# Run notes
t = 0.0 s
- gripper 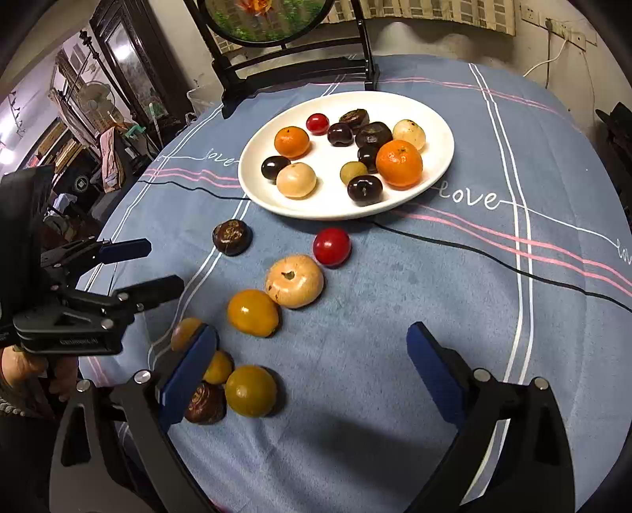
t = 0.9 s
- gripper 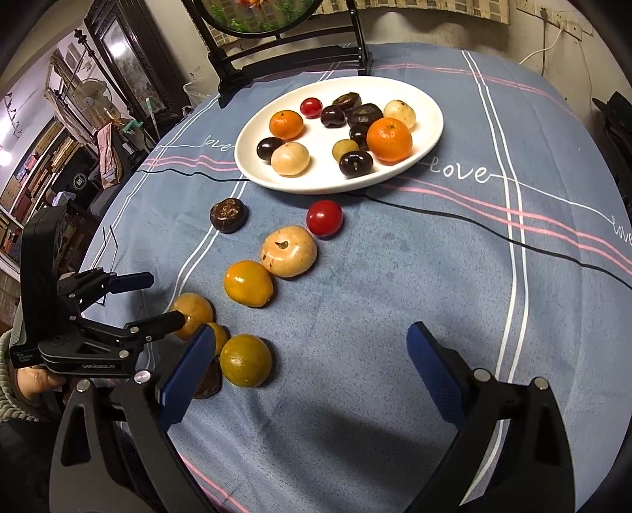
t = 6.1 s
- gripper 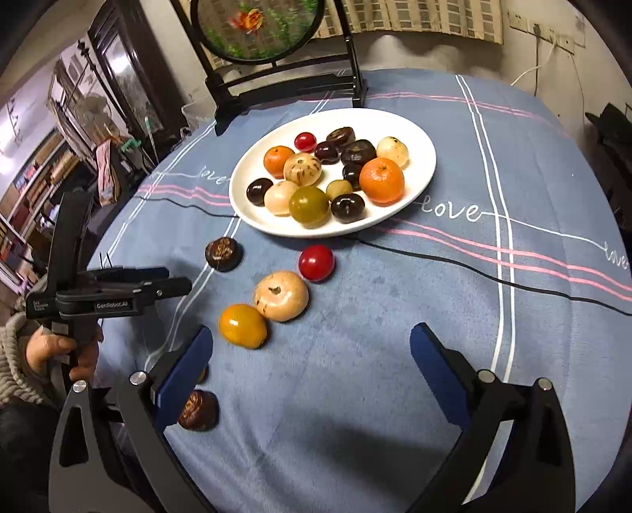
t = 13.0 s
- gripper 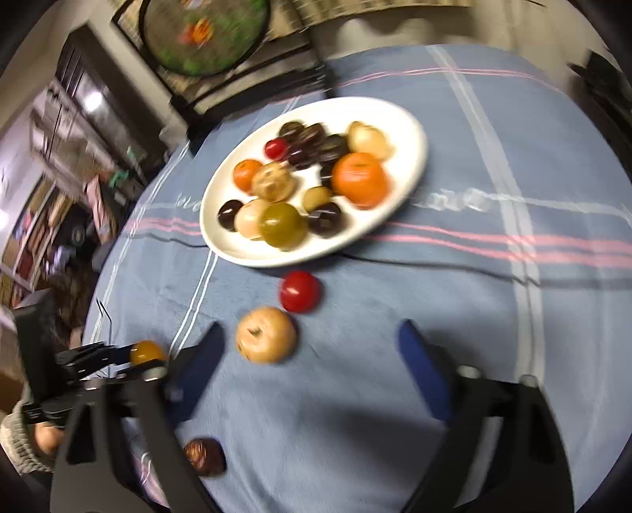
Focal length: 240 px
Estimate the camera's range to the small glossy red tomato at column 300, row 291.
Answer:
174 millimetres
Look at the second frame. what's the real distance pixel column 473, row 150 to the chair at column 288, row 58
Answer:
444 millimetres
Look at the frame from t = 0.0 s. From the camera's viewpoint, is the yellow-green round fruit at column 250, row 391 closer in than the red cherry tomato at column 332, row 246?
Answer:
yes
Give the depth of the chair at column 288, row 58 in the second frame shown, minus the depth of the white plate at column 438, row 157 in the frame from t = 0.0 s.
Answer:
193 millimetres
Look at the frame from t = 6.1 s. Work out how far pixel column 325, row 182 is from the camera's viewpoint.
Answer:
284 millimetres
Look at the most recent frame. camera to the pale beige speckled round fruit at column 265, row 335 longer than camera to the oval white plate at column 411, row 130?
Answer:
no
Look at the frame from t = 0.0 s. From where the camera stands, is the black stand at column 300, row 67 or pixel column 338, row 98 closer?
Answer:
pixel column 338, row 98
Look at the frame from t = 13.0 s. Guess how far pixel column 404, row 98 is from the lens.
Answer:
268 millimetres
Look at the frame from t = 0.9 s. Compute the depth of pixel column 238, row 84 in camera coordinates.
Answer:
484 millimetres
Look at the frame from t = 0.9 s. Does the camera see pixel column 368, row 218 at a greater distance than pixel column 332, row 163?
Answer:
no
